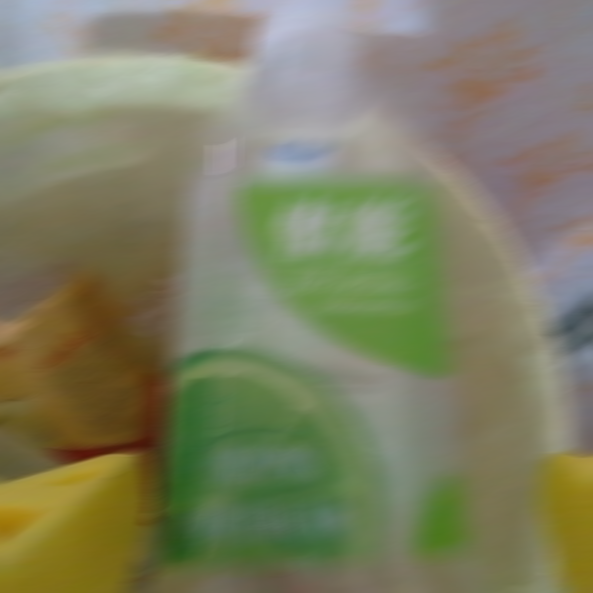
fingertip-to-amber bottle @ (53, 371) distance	15.7 cm
